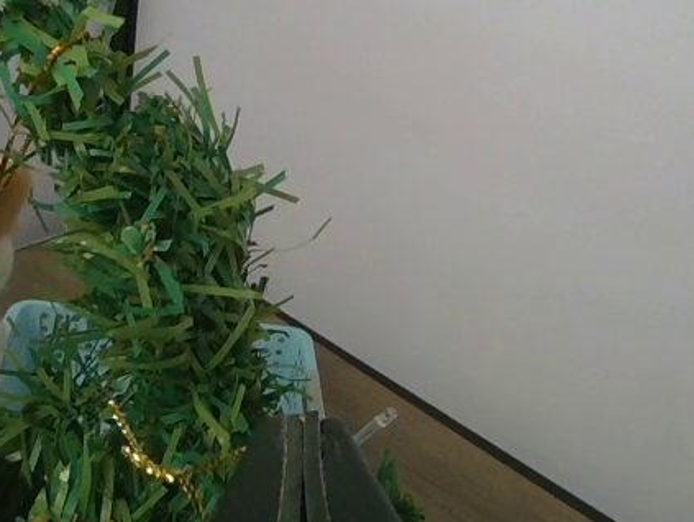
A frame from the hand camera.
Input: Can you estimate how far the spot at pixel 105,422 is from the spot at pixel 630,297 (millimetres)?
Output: 566 mm
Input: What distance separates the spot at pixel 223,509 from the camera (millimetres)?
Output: 66 mm
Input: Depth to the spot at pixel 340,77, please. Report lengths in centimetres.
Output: 69.3 cm
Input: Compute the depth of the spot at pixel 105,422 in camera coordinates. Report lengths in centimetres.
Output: 13.6 cm
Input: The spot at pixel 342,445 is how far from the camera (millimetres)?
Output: 82 mm
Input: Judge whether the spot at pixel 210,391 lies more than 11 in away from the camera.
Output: nope
